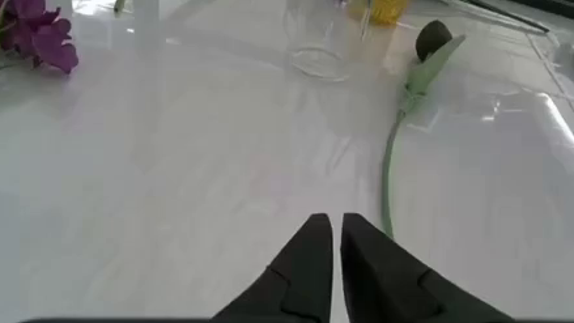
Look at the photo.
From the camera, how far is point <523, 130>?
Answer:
36.5 centimeters
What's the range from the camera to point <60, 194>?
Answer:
21.2 centimeters
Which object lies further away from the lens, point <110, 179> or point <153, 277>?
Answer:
point <110, 179>
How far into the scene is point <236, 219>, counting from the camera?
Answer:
22.7 centimeters
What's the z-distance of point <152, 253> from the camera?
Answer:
20.0 centimeters
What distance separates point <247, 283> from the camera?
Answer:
20.1 centimeters
